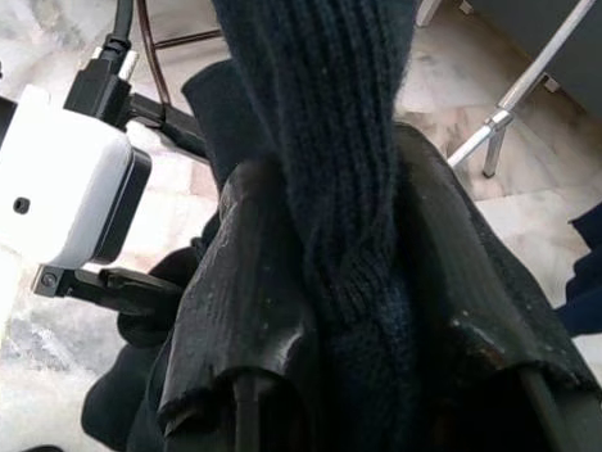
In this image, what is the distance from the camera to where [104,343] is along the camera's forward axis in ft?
2.761

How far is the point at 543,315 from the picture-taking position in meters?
0.062

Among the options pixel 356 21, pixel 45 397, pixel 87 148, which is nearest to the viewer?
pixel 356 21

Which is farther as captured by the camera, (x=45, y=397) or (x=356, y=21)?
(x=45, y=397)

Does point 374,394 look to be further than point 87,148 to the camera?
No

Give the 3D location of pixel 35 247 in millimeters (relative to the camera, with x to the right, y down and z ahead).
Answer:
(-88, 7, 169)

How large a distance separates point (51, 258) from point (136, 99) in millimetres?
74

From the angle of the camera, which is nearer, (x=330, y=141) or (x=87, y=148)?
(x=330, y=141)

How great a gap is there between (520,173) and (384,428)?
1278 mm

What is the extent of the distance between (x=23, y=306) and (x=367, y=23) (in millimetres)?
906

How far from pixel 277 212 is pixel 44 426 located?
843 millimetres

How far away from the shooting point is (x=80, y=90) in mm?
183

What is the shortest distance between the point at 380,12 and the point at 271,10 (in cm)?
1.2

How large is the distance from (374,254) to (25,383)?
2.839 ft

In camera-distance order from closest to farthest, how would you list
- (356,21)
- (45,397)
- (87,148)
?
(356,21)
(87,148)
(45,397)

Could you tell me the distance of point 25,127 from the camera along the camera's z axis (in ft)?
0.572

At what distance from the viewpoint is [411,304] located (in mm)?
61

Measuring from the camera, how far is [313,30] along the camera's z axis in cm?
5.7

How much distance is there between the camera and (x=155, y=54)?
3.401 ft

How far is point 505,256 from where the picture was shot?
0.065m

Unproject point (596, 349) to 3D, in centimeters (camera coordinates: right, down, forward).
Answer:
(57.5, 24.0, 104.7)

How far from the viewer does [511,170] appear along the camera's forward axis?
1225 millimetres

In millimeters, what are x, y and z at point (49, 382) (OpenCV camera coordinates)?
(-385, 238, 789)
